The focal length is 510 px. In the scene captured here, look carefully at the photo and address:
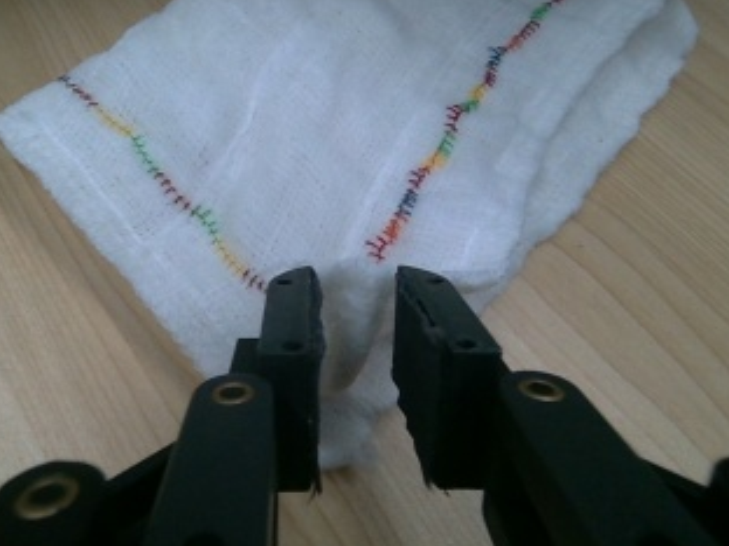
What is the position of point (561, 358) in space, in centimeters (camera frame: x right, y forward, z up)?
(5.5, 15.0, -2.4)

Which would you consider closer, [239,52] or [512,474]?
[512,474]

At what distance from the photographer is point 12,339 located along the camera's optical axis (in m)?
0.12

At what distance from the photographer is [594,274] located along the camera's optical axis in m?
0.17

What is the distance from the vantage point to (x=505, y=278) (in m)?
0.15

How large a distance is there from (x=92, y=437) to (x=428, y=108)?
134 millimetres

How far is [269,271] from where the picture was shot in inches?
4.52

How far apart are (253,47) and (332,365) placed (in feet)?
0.35

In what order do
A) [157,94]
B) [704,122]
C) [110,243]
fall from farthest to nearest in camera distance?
[704,122] → [157,94] → [110,243]

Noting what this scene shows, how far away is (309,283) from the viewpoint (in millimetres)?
94

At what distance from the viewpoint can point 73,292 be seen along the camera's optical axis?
0.12 metres

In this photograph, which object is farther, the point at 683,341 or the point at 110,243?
the point at 683,341

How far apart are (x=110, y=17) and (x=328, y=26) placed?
7.7cm

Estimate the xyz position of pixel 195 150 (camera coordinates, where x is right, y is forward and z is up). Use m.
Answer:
(-0.045, 0.130, 0.033)

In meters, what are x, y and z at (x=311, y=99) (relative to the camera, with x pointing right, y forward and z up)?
(-0.016, 0.149, 0.051)

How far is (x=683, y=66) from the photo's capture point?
22.1cm

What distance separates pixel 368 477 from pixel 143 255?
0.07 meters

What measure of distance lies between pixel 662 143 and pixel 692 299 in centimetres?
6.4

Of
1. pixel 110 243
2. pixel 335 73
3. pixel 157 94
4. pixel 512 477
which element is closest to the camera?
pixel 512 477

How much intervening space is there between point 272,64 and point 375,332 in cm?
9.3

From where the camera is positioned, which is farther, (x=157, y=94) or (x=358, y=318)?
(x=157, y=94)

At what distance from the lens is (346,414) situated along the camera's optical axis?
0.11 metres

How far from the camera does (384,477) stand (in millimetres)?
124
